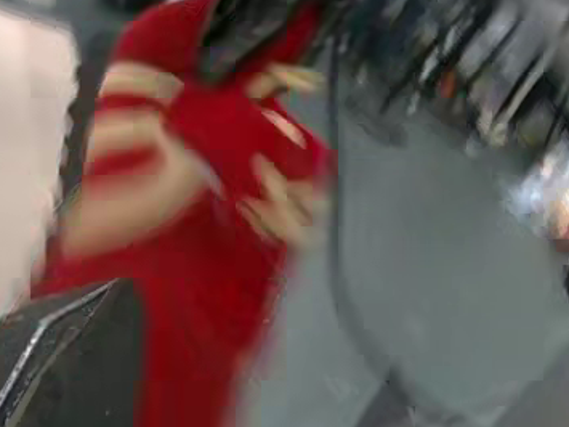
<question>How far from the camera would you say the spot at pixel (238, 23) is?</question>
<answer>18.4 cm</answer>
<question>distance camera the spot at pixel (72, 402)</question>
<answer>6.9 cm</answer>
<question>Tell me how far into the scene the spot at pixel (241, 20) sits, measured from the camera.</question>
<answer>18.3 cm</answer>
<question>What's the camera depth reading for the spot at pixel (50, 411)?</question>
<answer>6.4 cm</answer>
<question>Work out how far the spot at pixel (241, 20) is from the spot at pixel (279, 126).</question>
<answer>3.3 cm</answer>
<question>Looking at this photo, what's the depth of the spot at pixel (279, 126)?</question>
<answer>17.7 cm</answer>
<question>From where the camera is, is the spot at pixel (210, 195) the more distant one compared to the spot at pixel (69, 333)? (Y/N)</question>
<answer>Y</answer>
